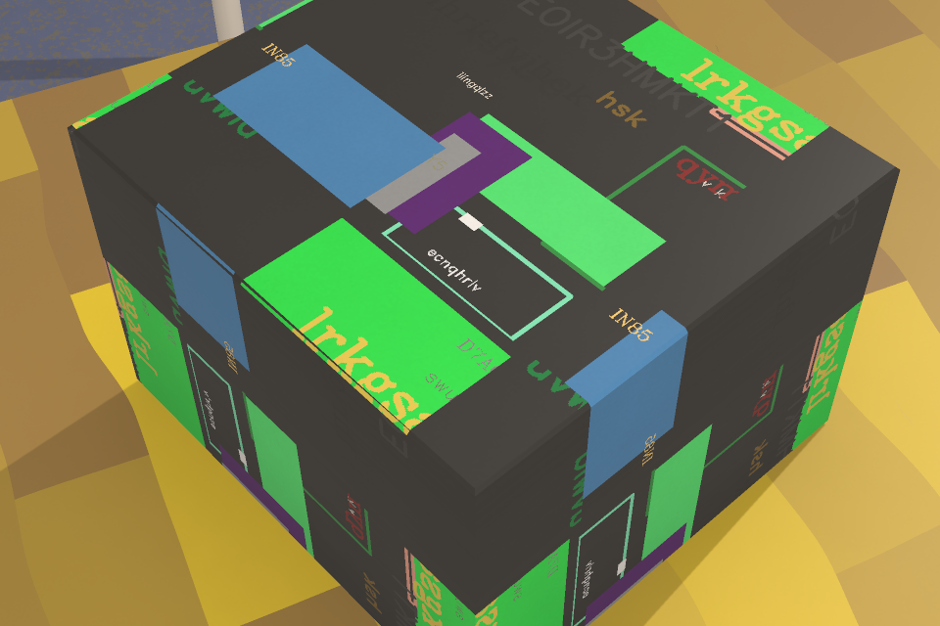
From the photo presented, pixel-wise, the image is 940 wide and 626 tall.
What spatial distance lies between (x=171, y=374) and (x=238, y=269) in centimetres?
7.3

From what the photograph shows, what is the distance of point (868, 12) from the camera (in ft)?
1.54

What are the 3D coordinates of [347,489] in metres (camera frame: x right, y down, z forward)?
(-0.024, 0.035, 0.298)

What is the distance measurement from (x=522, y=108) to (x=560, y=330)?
6.1 cm

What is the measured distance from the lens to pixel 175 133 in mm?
309

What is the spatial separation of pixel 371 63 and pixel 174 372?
8.5 cm

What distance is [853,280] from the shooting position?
320 mm

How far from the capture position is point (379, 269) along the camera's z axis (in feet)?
0.93

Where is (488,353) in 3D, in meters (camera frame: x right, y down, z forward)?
(0.003, 0.007, 0.270)

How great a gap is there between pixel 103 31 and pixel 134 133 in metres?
1.39

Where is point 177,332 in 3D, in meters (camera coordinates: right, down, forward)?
(-0.064, 0.004, 0.328)

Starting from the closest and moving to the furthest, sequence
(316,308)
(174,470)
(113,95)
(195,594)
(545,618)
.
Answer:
(316,308)
(545,618)
(195,594)
(174,470)
(113,95)

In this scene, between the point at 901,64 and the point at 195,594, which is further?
the point at 901,64

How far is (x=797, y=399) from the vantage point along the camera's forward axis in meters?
0.34

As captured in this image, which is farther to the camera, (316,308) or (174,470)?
(174,470)

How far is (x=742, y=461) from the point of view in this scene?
1.108 ft

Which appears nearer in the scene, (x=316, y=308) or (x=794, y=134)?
(x=316, y=308)

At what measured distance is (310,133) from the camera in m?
0.31

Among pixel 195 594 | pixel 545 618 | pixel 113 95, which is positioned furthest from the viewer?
pixel 113 95

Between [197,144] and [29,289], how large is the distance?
0.11 meters

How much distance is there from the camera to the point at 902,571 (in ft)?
1.11

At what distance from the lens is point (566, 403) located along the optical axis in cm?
26.2

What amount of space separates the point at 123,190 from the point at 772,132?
13.3 centimetres
